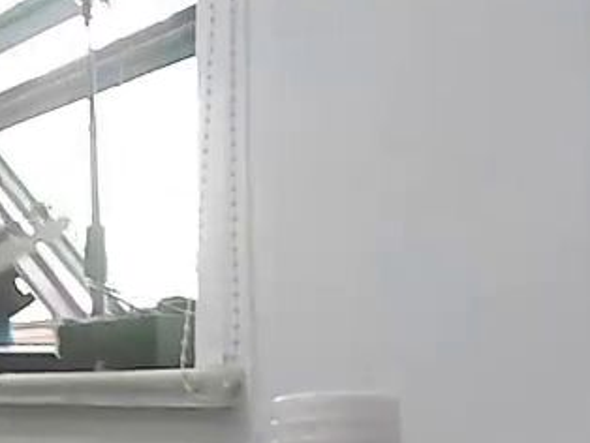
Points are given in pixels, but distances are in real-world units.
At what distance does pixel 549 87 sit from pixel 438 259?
13.1cm

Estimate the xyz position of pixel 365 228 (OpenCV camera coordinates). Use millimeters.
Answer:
(51, 4, 611)

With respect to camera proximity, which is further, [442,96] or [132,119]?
[132,119]

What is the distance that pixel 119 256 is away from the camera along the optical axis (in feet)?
3.143

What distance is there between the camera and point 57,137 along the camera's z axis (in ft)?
3.603

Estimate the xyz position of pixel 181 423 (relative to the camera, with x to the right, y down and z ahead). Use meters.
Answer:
(-0.097, 0.171, 0.721)

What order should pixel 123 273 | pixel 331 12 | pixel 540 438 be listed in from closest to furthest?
pixel 540 438, pixel 331 12, pixel 123 273

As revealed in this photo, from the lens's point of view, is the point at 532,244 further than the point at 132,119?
No

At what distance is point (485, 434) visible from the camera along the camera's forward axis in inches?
20.29

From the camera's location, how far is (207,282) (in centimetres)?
72.6

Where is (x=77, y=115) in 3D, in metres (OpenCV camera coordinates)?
(-0.255, -0.123, 1.067)

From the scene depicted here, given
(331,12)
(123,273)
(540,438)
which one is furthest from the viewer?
(123,273)

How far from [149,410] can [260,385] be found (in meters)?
0.138

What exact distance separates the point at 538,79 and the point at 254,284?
27.8 centimetres

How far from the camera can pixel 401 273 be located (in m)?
0.582

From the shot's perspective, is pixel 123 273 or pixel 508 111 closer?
pixel 508 111

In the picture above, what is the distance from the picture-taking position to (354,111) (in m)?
0.637

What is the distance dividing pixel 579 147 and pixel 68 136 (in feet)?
2.390

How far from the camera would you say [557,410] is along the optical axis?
485mm

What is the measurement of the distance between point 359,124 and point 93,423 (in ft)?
1.302

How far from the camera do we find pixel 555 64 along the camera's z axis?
20.62 inches

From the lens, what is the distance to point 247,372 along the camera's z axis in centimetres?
67.3

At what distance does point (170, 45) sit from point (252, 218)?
0.366 metres
